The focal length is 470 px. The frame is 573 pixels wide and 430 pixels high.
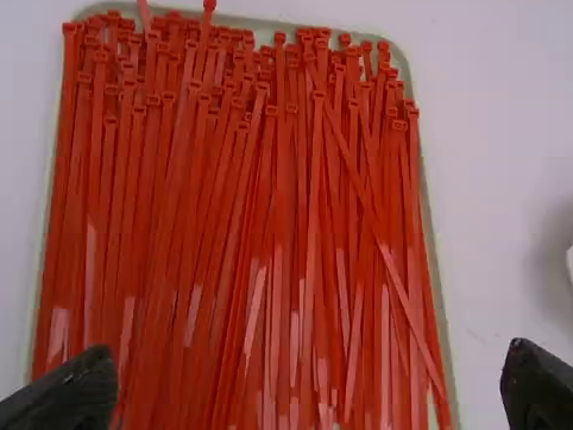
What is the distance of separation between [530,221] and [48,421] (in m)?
0.39

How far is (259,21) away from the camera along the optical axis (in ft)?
1.19

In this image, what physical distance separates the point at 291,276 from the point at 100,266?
0.389ft

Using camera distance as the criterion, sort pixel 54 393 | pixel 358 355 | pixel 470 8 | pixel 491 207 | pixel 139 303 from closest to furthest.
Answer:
pixel 54 393 < pixel 139 303 < pixel 358 355 < pixel 491 207 < pixel 470 8

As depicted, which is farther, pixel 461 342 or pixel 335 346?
pixel 461 342

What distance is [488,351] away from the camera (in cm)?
33.5

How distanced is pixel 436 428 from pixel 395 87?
0.830 feet

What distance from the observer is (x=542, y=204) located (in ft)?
1.26

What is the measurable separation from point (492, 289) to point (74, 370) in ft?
1.09

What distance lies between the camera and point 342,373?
0.30m

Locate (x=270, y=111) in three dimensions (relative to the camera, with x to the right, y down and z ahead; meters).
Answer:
(-0.011, -0.075, 0.334)

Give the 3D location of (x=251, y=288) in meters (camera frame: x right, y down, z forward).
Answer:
(-0.022, 0.047, 0.300)

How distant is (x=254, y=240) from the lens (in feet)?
1.01

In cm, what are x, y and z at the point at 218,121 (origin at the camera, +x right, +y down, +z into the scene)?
(-4.7, -6.5, 32.2)

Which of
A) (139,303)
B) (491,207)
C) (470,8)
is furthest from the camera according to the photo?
(470,8)

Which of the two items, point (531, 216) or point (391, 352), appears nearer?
point (391, 352)

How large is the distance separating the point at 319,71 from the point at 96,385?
30.7 cm

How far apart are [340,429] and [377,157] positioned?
190 mm

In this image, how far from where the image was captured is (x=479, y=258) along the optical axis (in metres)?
0.35

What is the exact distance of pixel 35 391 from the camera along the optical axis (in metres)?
0.07

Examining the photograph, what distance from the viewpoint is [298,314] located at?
0.996 ft

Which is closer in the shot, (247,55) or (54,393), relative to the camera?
(54,393)

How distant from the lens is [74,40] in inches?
12.48
